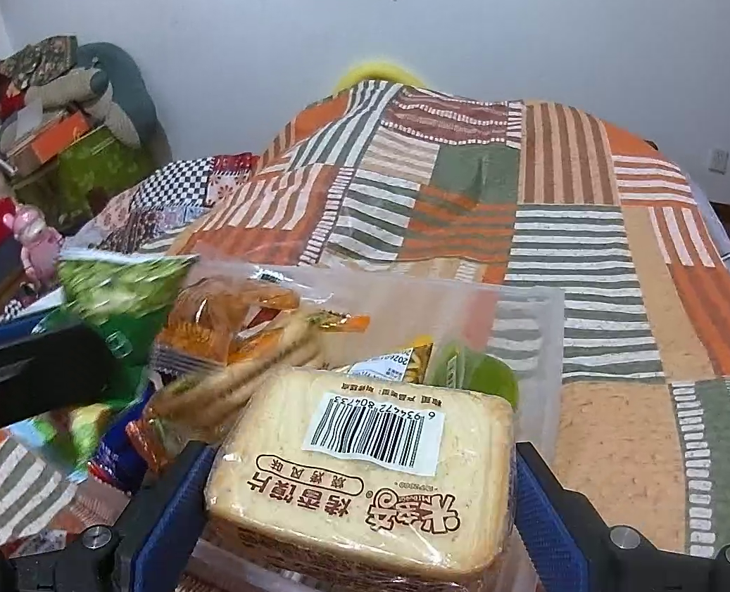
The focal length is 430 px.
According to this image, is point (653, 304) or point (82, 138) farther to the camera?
point (82, 138)

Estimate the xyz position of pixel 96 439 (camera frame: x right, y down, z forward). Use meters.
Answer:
(-0.065, 0.033, 0.086)

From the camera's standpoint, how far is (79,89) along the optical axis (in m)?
1.246

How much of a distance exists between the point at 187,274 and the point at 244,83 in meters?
1.576

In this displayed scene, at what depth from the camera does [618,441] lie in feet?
0.588

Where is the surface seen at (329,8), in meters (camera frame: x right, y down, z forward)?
(-0.111, -0.949, 1.201)

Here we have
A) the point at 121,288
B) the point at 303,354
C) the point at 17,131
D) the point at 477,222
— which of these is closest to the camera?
the point at 121,288

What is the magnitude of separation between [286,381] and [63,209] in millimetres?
1657

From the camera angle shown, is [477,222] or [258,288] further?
[477,222]

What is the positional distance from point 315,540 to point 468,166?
1.657 ft

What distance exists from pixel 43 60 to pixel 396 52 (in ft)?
4.787

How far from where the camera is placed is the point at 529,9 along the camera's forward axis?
1.074 meters

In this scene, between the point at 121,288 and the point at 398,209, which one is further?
the point at 398,209

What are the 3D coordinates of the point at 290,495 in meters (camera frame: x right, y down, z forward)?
(-0.017, 0.045, 0.091)

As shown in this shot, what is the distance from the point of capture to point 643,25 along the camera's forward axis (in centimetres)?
98.5

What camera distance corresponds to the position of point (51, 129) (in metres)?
1.162

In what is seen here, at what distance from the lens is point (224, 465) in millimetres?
96

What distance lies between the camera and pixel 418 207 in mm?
483

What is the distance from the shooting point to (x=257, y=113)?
1.490 meters

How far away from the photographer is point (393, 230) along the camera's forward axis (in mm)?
473

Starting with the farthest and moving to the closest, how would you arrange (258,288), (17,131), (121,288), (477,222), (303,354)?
(17,131) > (477,222) > (258,288) > (303,354) > (121,288)

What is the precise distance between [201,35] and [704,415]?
1708 millimetres

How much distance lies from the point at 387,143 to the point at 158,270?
48.1 cm
